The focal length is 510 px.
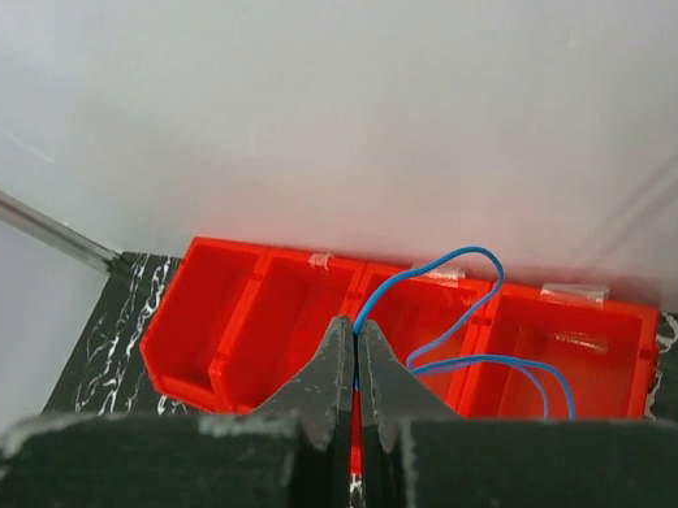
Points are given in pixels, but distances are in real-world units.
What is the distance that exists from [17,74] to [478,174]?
1.118 feet

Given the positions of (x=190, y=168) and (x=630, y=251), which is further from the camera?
(x=190, y=168)

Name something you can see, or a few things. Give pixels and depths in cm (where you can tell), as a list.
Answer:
- blue cable (499, 266)
- red bin tray (267, 324): 54.1 cm

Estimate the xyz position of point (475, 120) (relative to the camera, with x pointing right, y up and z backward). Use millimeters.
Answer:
(75, 73, -276)

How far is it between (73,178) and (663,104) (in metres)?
0.544

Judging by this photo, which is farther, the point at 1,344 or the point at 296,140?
the point at 1,344

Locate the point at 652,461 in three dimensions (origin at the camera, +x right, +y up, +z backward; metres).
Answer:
(0.020, -0.013, -0.031)

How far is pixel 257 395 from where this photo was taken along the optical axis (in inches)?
21.26

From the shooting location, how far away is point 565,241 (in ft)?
1.179

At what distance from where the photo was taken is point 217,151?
0.398 meters

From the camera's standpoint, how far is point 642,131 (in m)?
0.245

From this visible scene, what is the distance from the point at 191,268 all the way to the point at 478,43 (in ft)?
1.480

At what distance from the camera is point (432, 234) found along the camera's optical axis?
1.355 feet

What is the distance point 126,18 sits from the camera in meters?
0.289

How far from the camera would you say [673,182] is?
270 millimetres

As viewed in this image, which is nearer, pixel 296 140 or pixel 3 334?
pixel 296 140

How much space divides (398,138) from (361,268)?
186 millimetres

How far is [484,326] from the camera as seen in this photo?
393mm
